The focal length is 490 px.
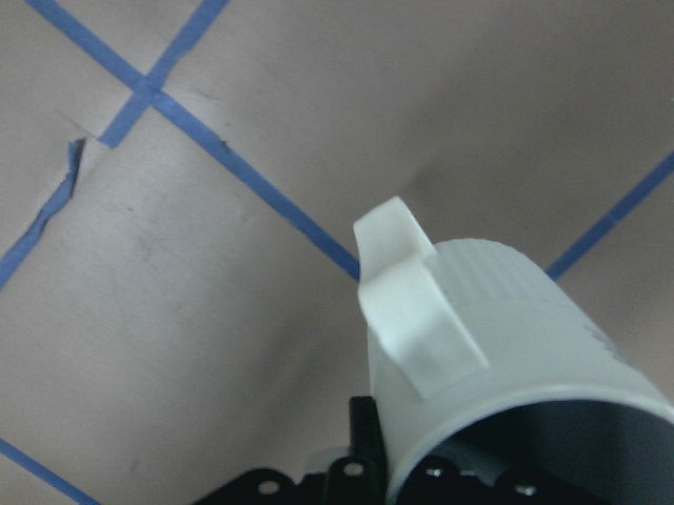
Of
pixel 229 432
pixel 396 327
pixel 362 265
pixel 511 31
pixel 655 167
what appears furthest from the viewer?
pixel 229 432

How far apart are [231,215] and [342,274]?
7.3 centimetres

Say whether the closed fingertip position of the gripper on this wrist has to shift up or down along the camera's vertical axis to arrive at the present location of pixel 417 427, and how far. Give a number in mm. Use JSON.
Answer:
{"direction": "up", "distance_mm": 17}

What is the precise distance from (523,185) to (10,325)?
1.028ft

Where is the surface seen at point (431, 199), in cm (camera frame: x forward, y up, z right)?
(27.8, 3.1, 5.2)

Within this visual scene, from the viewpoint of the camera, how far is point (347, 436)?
320 millimetres

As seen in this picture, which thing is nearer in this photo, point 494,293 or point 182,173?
point 494,293

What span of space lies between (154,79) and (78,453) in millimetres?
242

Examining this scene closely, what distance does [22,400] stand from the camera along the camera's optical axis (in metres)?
0.31

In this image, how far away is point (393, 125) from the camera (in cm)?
26.6

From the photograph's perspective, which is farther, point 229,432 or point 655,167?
point 229,432

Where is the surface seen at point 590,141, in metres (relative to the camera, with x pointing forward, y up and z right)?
(0.271, 0.063, 0.139)

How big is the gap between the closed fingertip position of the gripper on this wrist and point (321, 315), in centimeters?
13.9

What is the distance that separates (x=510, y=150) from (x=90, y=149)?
9.07 inches

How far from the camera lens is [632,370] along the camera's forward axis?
0.12m

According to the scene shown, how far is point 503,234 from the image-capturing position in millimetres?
285

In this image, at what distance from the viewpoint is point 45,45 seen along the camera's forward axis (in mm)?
250

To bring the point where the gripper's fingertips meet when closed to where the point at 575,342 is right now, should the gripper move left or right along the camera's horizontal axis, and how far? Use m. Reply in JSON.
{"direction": "right", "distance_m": 0.045}

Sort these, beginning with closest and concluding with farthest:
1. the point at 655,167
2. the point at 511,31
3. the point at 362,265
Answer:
the point at 362,265, the point at 511,31, the point at 655,167

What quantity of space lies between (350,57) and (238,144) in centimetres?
7.5

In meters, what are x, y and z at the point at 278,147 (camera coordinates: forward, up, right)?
(0.268, 0.059, -0.034)

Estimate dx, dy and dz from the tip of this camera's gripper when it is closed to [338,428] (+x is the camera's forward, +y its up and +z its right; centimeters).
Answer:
(15.8, -5.6, -1.3)

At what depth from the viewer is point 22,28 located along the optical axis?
0.810 feet

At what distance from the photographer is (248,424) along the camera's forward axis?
31.6cm

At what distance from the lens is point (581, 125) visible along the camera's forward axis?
10.58 inches

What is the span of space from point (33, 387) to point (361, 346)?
0.678 ft
